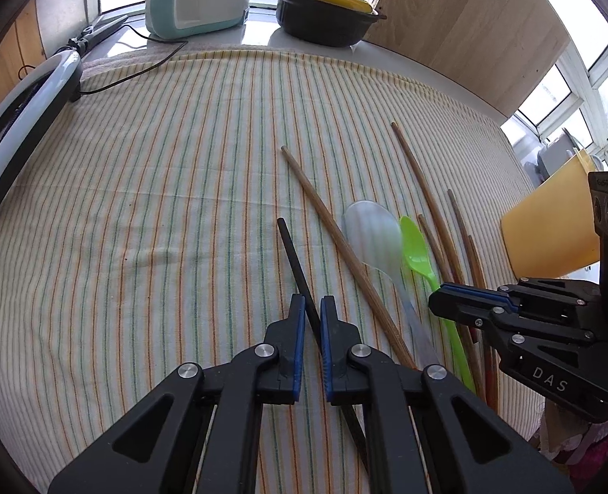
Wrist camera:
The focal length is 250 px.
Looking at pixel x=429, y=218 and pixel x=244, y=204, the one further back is pixel x=429, y=218.
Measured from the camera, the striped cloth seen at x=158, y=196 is 132 millimetres away.
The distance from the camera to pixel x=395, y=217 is 174 millimetres.
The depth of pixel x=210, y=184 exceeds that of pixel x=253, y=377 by 78 millimetres.
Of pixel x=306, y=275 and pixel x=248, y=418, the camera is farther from pixel x=306, y=275.
